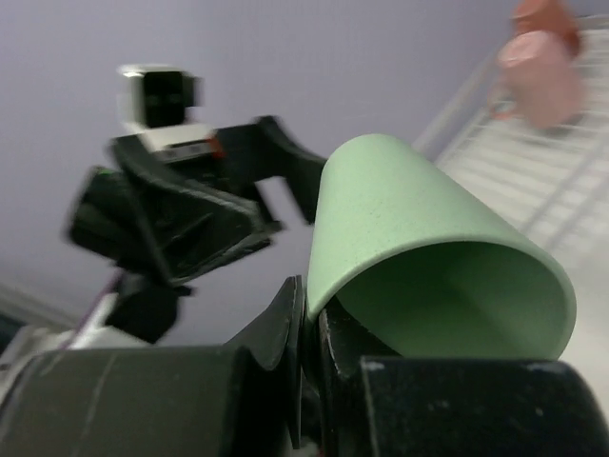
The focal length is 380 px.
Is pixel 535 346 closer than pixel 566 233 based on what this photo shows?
Yes

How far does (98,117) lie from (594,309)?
68.2 cm

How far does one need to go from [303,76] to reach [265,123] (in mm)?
328

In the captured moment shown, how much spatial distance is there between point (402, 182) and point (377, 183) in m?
0.010

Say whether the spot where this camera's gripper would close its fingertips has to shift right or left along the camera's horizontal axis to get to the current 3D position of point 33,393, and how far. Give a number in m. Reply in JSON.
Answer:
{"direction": "left", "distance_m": 0.022}

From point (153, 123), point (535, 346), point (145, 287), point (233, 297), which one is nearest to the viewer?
point (535, 346)

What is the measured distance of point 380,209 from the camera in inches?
4.86

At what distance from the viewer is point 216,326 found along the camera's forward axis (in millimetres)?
789

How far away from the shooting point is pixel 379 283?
17.3 centimetres

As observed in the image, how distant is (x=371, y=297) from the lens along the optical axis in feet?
0.548

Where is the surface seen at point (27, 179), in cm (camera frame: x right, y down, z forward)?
(-42.9, -8.3, 55.6)

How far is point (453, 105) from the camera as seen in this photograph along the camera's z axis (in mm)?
686

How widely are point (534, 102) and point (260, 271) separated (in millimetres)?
541

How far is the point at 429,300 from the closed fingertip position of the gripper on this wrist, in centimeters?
5.9

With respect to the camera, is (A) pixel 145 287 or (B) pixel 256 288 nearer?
(A) pixel 145 287

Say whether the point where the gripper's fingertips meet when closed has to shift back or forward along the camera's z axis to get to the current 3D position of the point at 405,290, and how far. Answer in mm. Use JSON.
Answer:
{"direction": "forward", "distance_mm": 24}

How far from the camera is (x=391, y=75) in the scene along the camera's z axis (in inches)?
24.80

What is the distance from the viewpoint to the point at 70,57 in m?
0.501

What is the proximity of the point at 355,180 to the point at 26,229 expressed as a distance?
0.641 meters

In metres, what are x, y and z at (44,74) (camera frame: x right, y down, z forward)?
(-0.364, -0.217, 0.502)

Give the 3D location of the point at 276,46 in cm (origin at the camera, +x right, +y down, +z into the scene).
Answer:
(-5.4, -28.4, 56.1)

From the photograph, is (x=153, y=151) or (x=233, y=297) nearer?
(x=153, y=151)

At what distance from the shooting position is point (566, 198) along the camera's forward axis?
48.8cm

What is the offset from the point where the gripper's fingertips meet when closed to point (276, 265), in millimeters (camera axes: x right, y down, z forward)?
(-71, 44, 607)

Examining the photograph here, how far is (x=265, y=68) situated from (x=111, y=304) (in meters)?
0.409

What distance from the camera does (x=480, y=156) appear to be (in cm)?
64.2

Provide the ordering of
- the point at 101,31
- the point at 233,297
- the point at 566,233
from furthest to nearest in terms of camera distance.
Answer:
the point at 233,297, the point at 101,31, the point at 566,233
